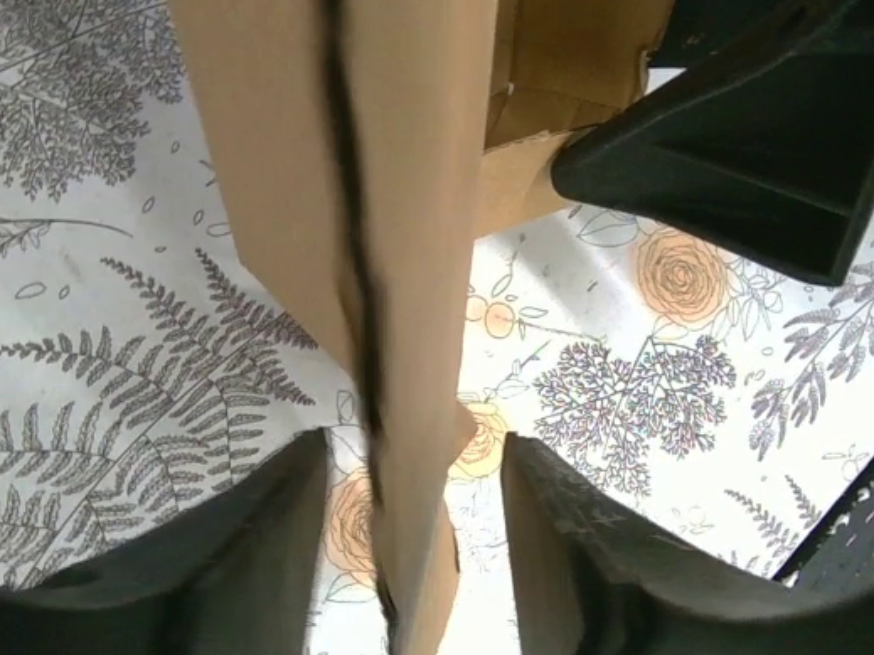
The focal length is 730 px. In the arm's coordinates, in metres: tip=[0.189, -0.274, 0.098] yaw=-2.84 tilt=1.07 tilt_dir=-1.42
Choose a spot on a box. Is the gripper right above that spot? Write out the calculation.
Box: at (541, 51)
Going straight down, the gripper lands at: (343, 467)
Error right in the image ≈ 0.062 m
Error up in the image ≈ 0.141 m
Image right, in the arm's axes = (cos(yaw), sin(yaw)) = (cos(-2.84), sin(-2.84)) = (-0.955, -0.297)
Image up, in the arm's axes = (-sin(yaw), cos(yaw)) = (0.297, -0.955)
Move = error right · image right + error up · image up = 0.062 · (-0.955, -0.297) + 0.141 · (0.297, -0.955) = (-0.017, -0.153) m
Goal = tip + move = (0.189, -0.274) + (-0.017, -0.153) = (0.172, -0.427) m
Distance to move = √((-0.017)² + (-0.153)²) = 0.154 m
Lined up (within 0.02 m)? 0.154 ≥ 0.02, so no
